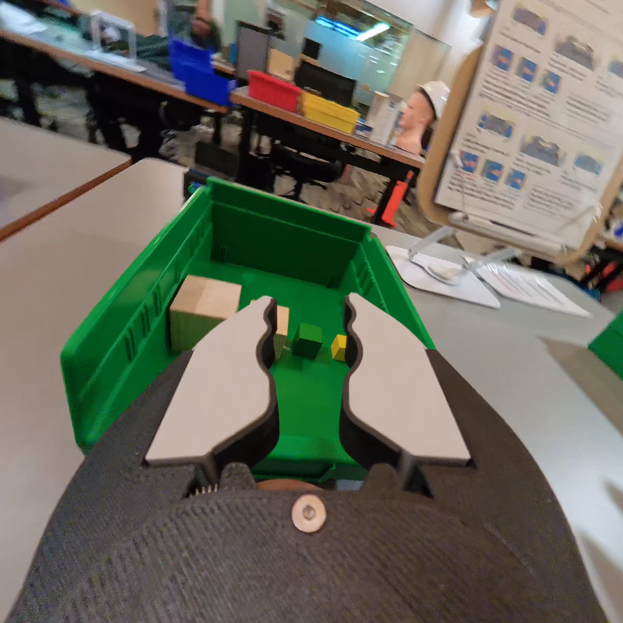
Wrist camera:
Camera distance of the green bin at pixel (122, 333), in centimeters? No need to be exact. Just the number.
17
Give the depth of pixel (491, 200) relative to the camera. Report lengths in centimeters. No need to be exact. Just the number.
43
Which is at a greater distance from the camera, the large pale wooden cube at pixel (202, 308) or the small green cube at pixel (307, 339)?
small green cube
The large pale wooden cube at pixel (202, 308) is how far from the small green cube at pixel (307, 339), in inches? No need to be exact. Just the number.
4
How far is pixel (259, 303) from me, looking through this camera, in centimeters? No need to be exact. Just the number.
12
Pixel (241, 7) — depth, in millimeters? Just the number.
4388
